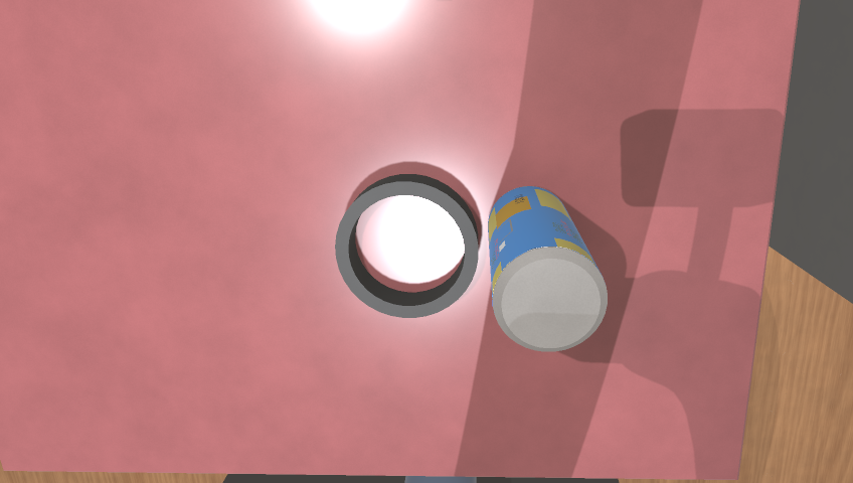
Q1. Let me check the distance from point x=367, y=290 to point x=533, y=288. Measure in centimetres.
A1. About 15.5 cm

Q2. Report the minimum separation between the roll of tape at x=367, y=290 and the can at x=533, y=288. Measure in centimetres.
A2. About 0.7 cm

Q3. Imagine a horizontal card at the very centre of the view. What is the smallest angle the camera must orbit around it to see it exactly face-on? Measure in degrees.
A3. About 18 degrees

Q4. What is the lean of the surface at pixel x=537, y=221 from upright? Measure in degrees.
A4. About 0 degrees

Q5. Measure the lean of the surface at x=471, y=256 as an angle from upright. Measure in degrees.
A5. About 90 degrees

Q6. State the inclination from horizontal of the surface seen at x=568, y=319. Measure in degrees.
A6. About 0 degrees

